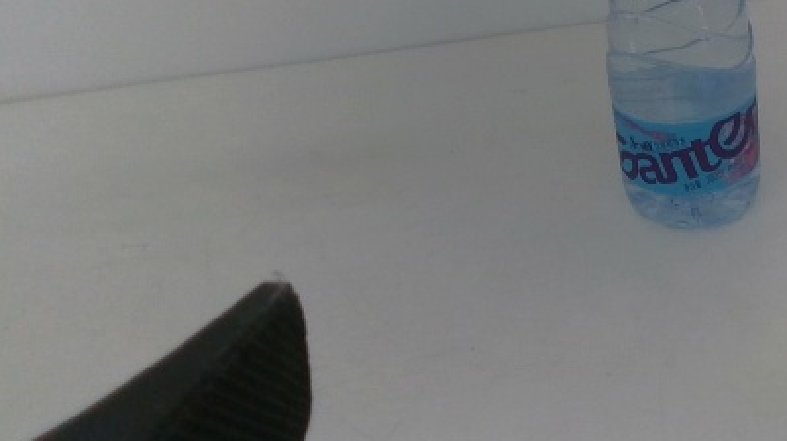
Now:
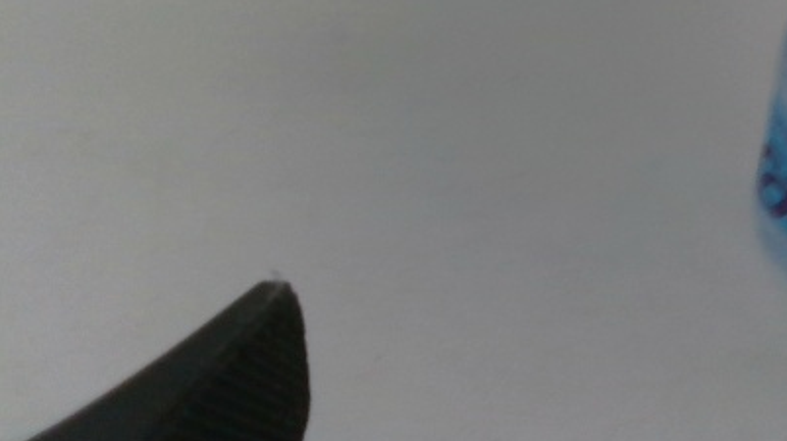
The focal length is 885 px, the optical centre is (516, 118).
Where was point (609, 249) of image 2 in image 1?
[535, 231]
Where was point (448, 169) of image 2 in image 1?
[417, 208]
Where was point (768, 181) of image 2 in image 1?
[623, 157]
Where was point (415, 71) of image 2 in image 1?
[382, 156]
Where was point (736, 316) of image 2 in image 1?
[622, 249]
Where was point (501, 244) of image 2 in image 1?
[462, 242]
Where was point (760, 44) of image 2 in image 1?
hidden
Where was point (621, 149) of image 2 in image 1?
[535, 174]
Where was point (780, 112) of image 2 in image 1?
[618, 110]
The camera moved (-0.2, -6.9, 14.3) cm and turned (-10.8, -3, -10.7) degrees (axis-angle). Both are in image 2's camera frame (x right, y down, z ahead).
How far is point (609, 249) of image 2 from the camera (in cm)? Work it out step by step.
Same point in image 1: (535, 231)
Lens distortion: small
Without the rotation = (535, 231) rotated by (10.8, 3, 10.7) degrees = (575, 70)
Disparity in y = 70 - 249 = -179 px
Pixels from centre = 70 - 118 = -48 px
Depth = (focal length · move down - pixels from centre · move ahead) / disparity = (885 · (-6.9) - (-48) · 14.3) / (-179) = (-6106.5 - (-686.4)) / (-179) = -5420.1 / (-179) = 30.3 cm
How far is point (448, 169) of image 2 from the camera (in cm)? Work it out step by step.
Same point in image 1: (417, 208)
Lens distortion: small
Without the rotation = (417, 208) rotated by (10.8, 3, 10.7) degrees = (464, 26)
Disparity in y = 26 - 169 = -143 px
Pixels from centre = 26 - 118 = -92 px
Depth = (focal length · move down - pixels from centre · move ahead) / disparity = (885 · (-6.9) - (-92) · 14.3) / (-143) = (-6106.5 - (-1315.6)) / (-143) = -4790.9 / (-143) = 33.5 cm
